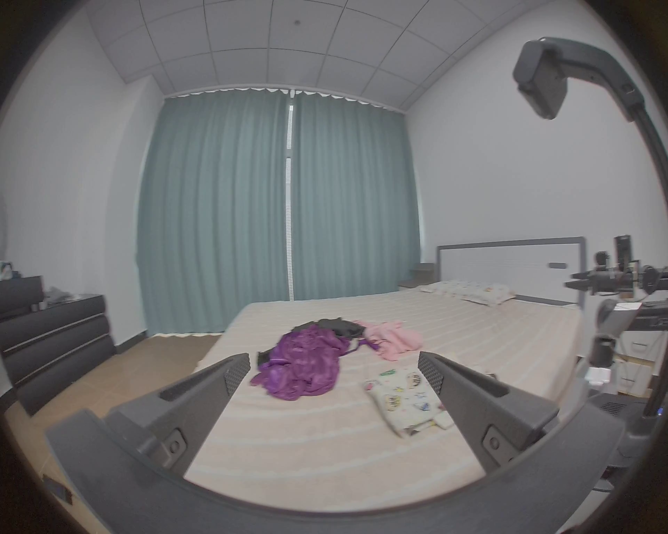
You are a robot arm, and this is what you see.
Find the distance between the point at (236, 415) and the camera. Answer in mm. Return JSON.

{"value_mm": 307}

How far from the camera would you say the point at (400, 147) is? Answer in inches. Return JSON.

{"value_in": 81.4}

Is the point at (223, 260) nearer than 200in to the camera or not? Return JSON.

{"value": true}

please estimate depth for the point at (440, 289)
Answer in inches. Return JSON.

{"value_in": 55.7}

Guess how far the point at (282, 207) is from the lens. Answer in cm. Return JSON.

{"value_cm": 169.6}

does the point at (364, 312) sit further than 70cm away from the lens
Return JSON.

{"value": true}

